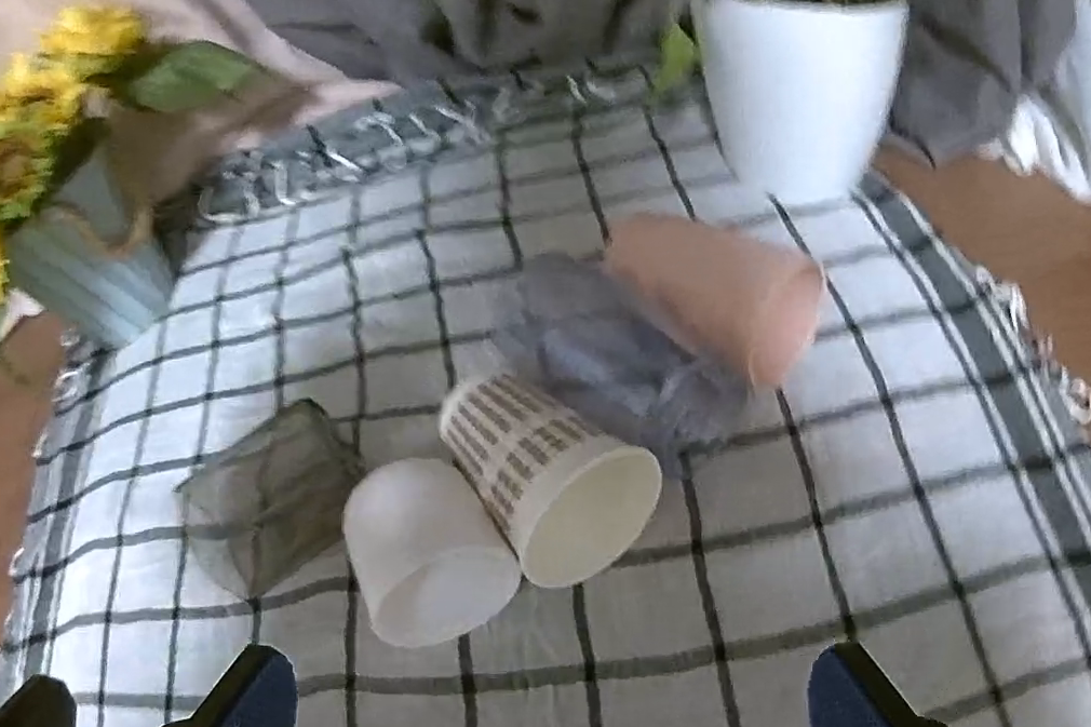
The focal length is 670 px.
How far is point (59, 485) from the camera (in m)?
0.408
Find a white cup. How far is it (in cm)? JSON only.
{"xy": [423, 554], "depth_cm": 25.2}
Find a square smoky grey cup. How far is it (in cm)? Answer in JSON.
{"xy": [272, 487], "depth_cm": 35.6}
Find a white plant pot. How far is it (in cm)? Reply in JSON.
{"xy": [802, 77], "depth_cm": 31.9}
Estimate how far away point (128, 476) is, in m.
0.396
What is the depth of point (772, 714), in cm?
25.4
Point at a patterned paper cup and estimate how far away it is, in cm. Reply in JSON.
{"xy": [553, 466], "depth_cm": 26.0}
